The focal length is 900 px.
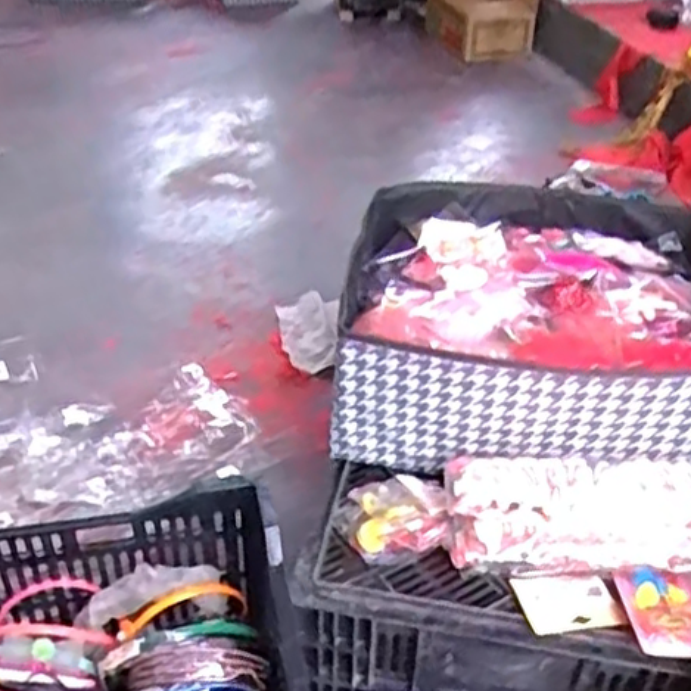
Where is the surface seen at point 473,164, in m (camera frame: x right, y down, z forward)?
(0.298, -0.422, 2.109)

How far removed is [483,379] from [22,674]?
485 millimetres

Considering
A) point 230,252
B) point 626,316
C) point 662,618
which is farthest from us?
point 230,252

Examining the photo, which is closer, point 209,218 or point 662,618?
point 662,618

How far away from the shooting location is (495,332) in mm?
845

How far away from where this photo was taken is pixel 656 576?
795 millimetres

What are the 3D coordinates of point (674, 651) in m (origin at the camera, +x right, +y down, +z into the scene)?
(0.266, 0.248, 0.720)

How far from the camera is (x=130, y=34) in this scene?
2367 millimetres

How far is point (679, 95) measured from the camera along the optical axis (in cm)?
200.5

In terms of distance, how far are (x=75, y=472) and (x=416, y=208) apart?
20.63 inches

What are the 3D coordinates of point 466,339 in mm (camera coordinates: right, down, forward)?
(111, -5, 831)

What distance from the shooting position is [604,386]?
31.22 inches

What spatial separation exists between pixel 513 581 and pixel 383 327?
26.4cm

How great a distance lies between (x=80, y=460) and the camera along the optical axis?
1157 millimetres

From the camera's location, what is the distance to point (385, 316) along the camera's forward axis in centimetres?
88.5

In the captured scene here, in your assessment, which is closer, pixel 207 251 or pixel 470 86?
pixel 207 251

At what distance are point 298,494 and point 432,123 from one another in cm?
132.8

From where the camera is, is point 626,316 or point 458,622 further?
point 626,316

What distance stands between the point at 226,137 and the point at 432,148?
493 millimetres

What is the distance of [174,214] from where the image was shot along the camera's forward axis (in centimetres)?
187.3

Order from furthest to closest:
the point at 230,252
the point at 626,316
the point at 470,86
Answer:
the point at 470,86
the point at 230,252
the point at 626,316

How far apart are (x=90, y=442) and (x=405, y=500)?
1.641 feet

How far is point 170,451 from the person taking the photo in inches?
47.05
